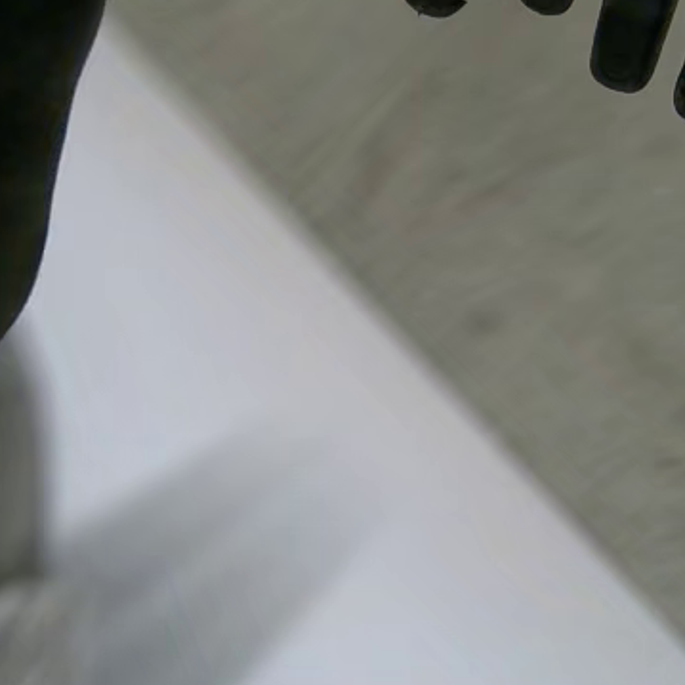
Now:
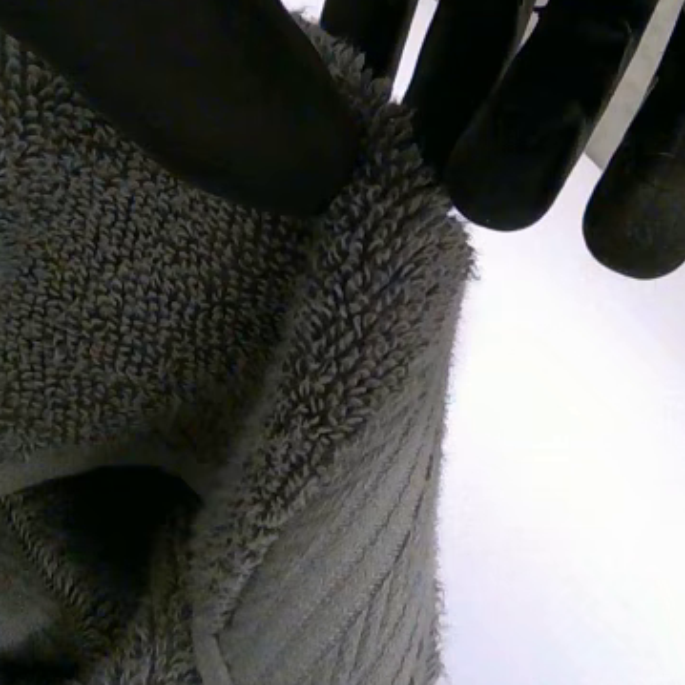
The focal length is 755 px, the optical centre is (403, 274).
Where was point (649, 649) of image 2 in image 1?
out of view
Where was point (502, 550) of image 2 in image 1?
out of view
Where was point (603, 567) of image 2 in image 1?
out of view
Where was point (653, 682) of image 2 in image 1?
out of view
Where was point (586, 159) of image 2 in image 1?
[524, 477]
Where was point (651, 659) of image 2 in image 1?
out of view
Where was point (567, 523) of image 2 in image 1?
out of view
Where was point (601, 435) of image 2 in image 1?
out of view
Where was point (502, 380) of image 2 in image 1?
out of view
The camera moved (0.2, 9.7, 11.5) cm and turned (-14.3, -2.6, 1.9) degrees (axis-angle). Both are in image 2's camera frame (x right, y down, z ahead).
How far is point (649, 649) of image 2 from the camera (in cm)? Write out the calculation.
Match in image 1: out of view, so can't triangulate
Depth ≈ 25.8 cm
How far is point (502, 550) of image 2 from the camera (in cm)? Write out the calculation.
Match in image 1: out of view, so can't triangulate
Depth ≈ 24.1 cm
